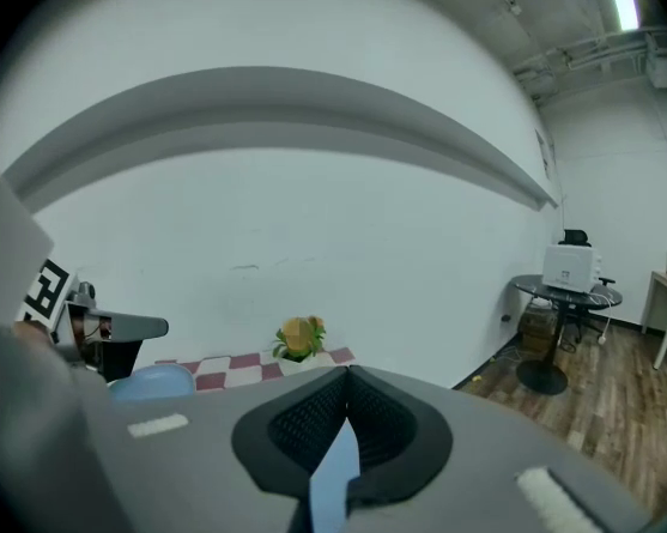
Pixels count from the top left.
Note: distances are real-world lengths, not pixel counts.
Q: distance between point [296, 367] and point [347, 363]?
13.9 centimetres

Q: distance between point [399, 350] and point [373, 143]?
80.0 centimetres

Q: distance between point [340, 322] and point [408, 205]?
49.5 centimetres

How far does point [340, 322] lie from the point of view of this shot?
57.1 centimetres

I want to know how far point [399, 350] is from the camera.
65.8 centimetres

Find the depth of point [373, 143].
56.7 centimetres

depth from camera for point [408, 205]
62.9 centimetres

Point [485, 295] — depth?
84.3 centimetres

